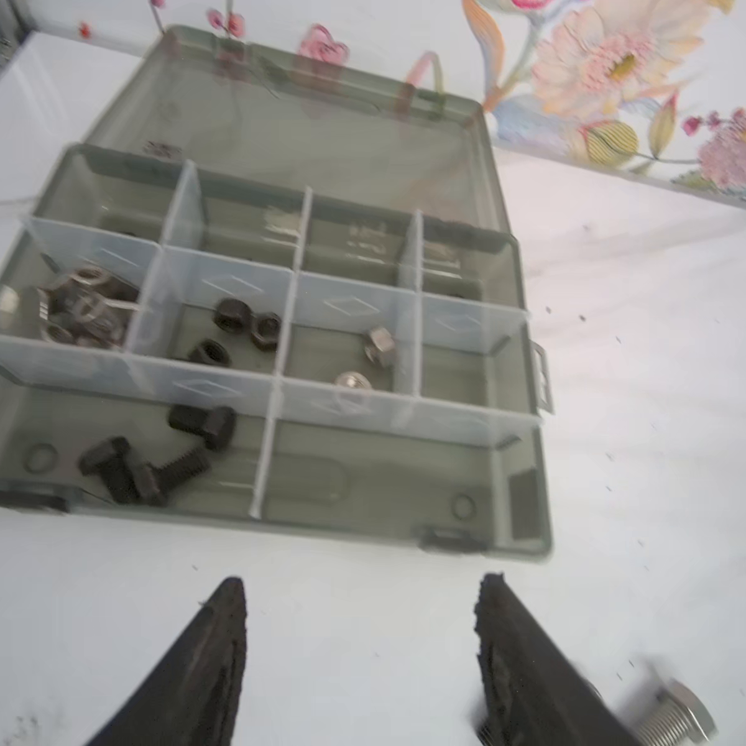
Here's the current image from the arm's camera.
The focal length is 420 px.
1. How much should the claw move across and up or down to aim at the silver bolt near x=679, y=721? [centimeters] Answer in JSON. Use signs: + is right and up.
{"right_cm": 16.5, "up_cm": -16.5}
2. In the photo, does the black bolt near x=211, y=423 appear to the left of the hand? Answer in JSON.
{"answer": true}
3. Please report the left/right offset of the grey organiser box near x=409, y=459 from the gripper. [centimeters] Answer in JSON. Use signs: + is right.
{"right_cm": 3.1}
4. What forward advance puts the fingertips level with the black bolt near x=211, y=423? [centimeters] Answer in JSON.
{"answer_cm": 13.0}
